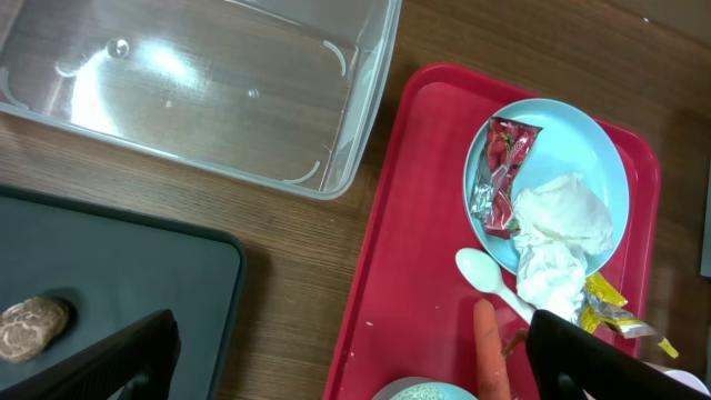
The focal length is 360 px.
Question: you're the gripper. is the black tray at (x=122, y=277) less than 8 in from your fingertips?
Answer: no

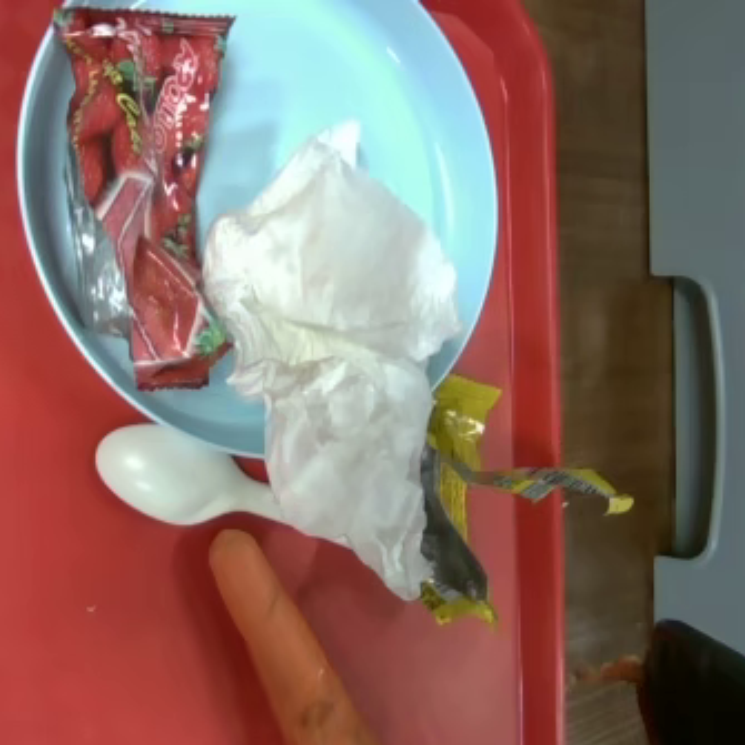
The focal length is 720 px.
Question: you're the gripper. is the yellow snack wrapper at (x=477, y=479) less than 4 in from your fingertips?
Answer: no

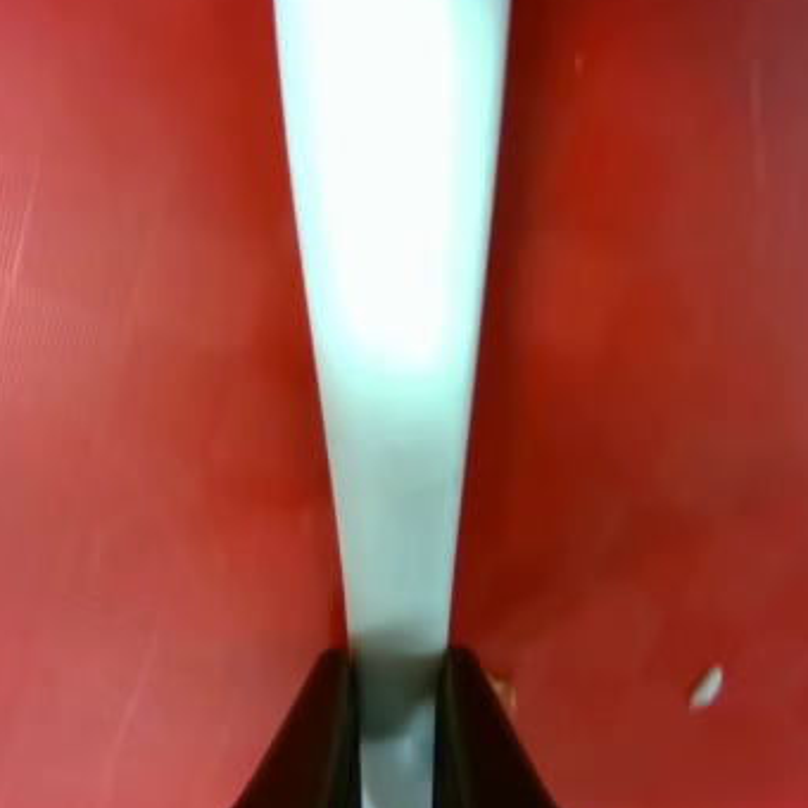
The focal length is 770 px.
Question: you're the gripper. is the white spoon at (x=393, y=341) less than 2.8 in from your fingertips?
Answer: yes

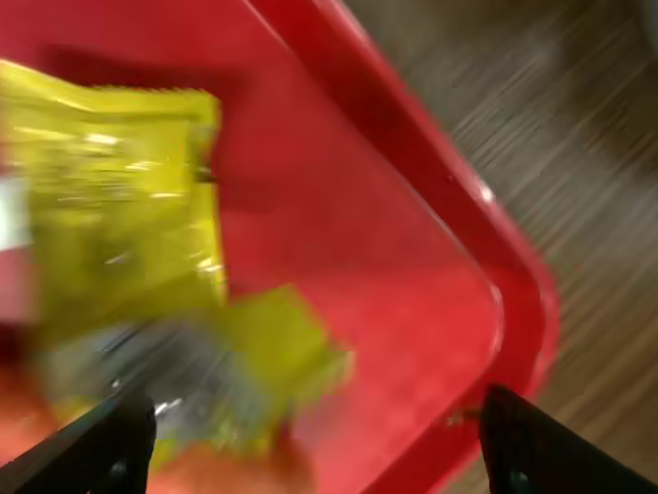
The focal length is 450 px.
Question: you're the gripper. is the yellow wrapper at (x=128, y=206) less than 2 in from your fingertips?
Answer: no

